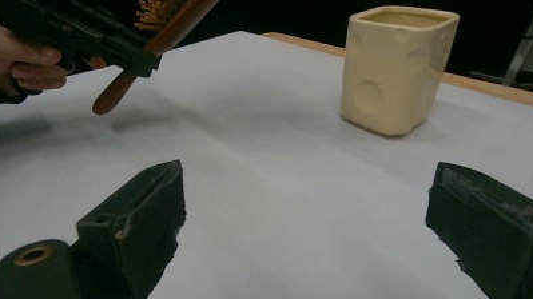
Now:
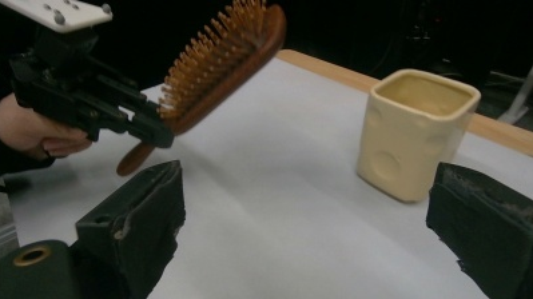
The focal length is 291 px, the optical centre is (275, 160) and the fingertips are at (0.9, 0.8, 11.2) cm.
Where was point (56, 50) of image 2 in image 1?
out of view
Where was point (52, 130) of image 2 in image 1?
[22, 52]
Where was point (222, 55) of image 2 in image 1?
out of view
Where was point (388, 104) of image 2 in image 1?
[367, 25]
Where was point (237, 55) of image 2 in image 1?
out of view
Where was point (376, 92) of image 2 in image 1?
[355, 18]
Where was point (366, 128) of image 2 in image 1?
[348, 62]
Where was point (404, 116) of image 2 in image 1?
[383, 34]
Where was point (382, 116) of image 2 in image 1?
[362, 40]
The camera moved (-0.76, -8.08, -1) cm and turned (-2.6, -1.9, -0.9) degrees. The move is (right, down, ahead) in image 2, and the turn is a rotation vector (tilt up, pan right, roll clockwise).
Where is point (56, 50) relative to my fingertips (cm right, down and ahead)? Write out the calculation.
In image 1: out of view, so can't triangulate
Estimated depth: about 22.6 cm
Right of the camera: about -17.2 cm
Down from the camera: about -8.7 cm
From the fingertips = (right, down, depth) - fingertips = (-17.2, -8.7, 22.6) - (0.9, 0.8, 11.2) = (-18.1, -9.5, 11.4) cm
Between the fingers? no
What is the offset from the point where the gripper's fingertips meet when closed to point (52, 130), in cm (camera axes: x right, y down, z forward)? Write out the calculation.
In image 1: (22, 52)
Lens distortion: small
With the camera's turn undone = (22, 52) rotated by (2.6, 1.9, 0.9) degrees = (36, 36)
Shift in y = 36 - 130 = -94 px
Pixels from centre = 36 - 160 = -124 px
Depth = (focal length * move down - pixels from centre * move ahead) / shift = (291 * (-8.08) - (-124) * (-1)) / (-94) = (-2351.28 - 124) / (-94) = -2475.28 / (-94) = 26.3 cm
Right of the camera: about -20.4 cm
Down from the camera: about -2.8 cm
From the fingertips = (right, down, depth) - fingertips = (-20.4, -2.8, 26.3) - (0.9, 0.8, 11.2) = (-21.3, -3.6, 15.1) cm
Between the fingers? no
